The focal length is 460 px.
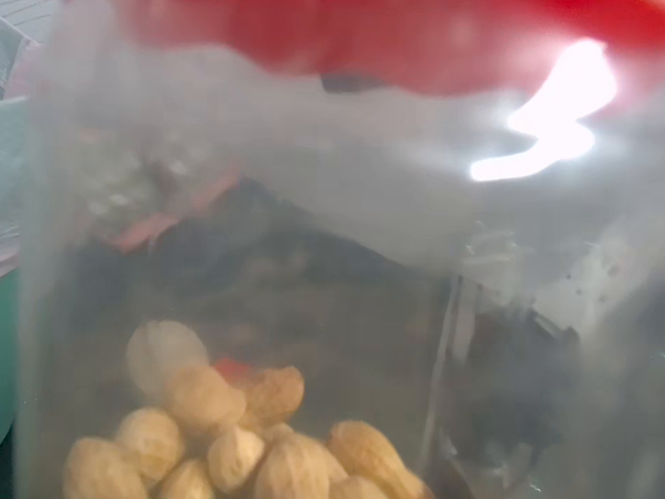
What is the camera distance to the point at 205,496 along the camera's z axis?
79 millimetres

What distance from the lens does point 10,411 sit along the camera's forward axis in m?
0.288

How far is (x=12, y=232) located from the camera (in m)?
0.190

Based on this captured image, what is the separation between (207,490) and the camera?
8.1cm
